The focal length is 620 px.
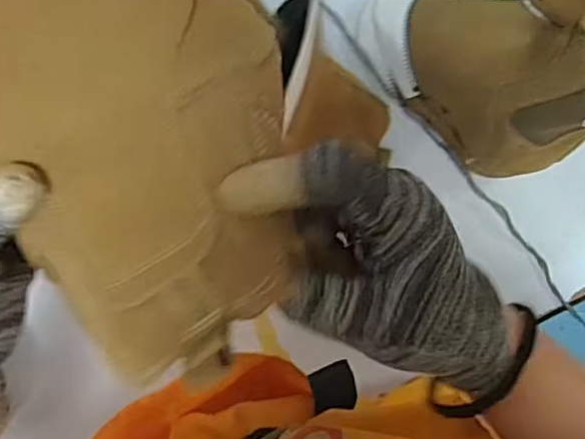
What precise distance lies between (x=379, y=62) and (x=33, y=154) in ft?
1.46

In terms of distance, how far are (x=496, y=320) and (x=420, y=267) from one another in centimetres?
5.9

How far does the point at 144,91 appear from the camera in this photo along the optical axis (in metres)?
0.25

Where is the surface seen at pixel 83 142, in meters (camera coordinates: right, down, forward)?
(-0.084, -0.032, 0.254)

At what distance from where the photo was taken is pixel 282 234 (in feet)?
0.81

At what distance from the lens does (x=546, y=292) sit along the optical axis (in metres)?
0.63

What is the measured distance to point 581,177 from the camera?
0.63 m

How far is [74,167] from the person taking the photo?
25.9 centimetres

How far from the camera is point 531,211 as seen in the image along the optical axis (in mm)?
627

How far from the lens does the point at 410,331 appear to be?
255 mm

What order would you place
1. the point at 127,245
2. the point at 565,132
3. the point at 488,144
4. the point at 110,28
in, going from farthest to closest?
the point at 488,144 > the point at 565,132 > the point at 127,245 > the point at 110,28

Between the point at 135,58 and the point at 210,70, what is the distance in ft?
0.14

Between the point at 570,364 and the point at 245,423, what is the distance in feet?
0.69

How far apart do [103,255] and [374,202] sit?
11.4cm

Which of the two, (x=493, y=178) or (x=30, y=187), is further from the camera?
(x=493, y=178)

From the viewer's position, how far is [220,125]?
0.27 meters

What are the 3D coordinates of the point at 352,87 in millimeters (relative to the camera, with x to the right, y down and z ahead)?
(60, -131, 601)

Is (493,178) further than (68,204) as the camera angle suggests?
Yes

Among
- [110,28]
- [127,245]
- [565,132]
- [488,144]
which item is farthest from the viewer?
[488,144]

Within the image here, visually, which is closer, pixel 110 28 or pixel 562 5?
pixel 110 28

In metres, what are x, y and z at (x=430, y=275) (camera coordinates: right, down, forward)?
(0.057, 0.023, 0.252)

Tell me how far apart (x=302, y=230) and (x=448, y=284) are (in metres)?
0.07

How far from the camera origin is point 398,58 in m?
0.61
